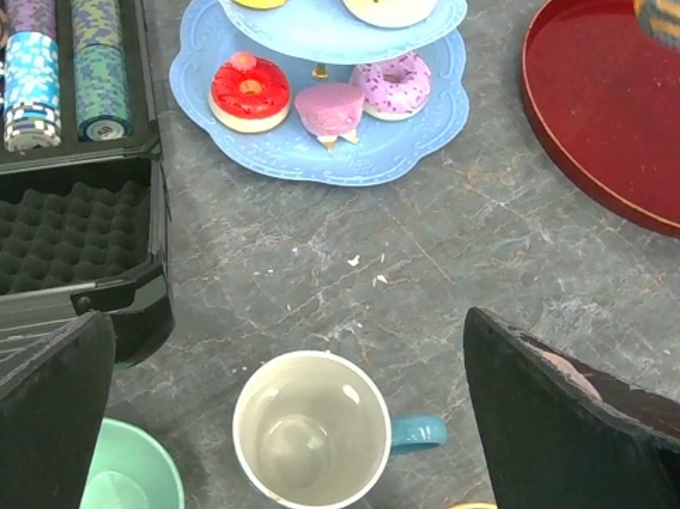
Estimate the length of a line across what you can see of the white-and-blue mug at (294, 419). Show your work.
Actual size ≈ 8.4 cm
Edges: (244, 388), (381, 474)
Apparent size = sqrt((381 - 244)^2 + (474 - 388)^2) = 162 px
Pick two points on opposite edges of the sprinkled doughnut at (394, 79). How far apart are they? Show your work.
Actual size ≈ 5.9 cm
Edges: (366, 95), (431, 79)
Apparent size = sqrt((431 - 366)^2 + (95 - 79)^2) = 67 px
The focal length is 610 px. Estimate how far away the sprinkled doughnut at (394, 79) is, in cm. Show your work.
Depth = focal length * actual size / apparent size = 610 * 5.9 / 67 = 53.7 cm
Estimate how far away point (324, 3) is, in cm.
44.0
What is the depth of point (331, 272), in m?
0.466
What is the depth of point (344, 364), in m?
0.326
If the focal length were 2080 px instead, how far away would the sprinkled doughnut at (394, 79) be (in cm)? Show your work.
Depth = focal length * actual size / apparent size = 2080 * 5.9 / 67 = 183.2 cm
